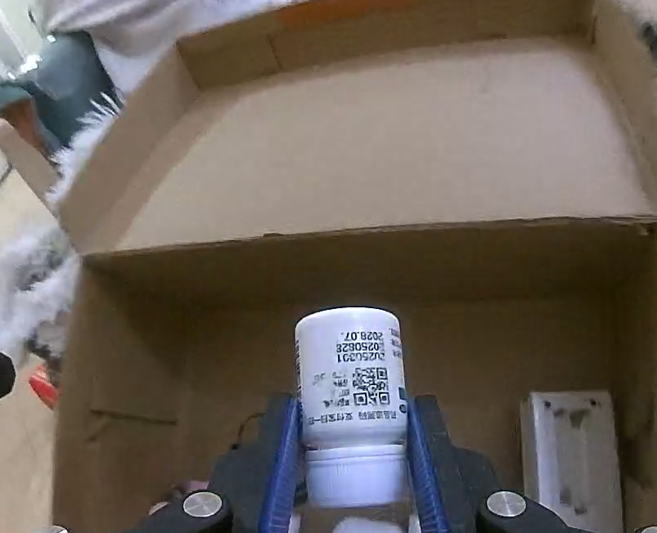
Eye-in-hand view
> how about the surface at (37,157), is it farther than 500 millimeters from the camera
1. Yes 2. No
1. Yes
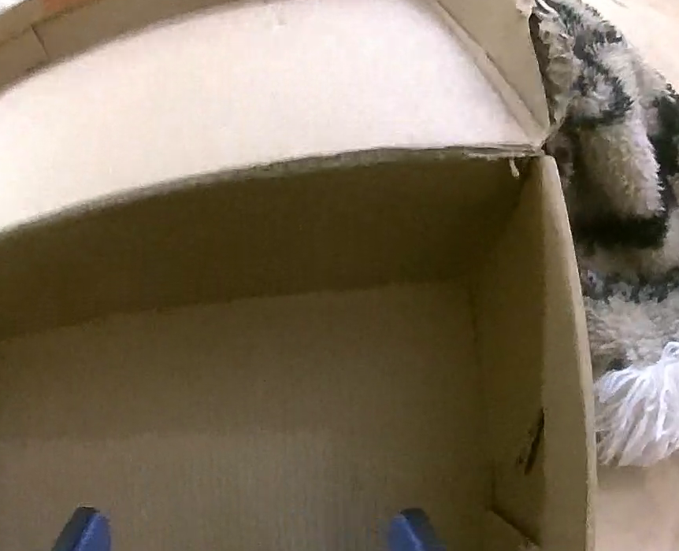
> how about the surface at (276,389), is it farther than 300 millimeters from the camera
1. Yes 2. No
2. No
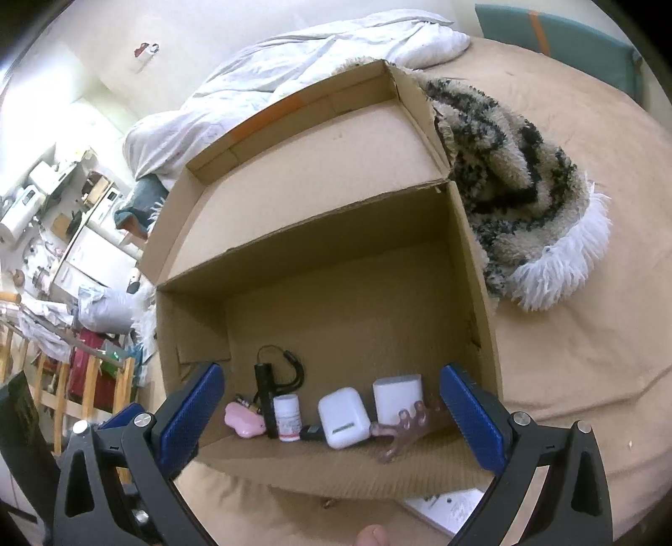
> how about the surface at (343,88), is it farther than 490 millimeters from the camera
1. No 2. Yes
1. No
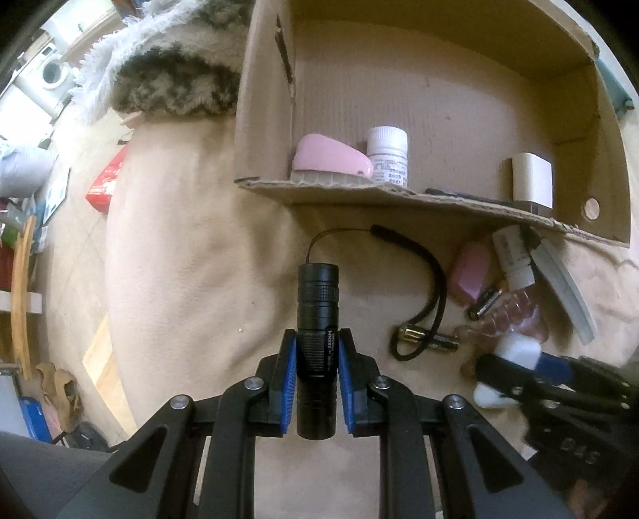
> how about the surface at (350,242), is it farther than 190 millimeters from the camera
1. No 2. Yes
1. No
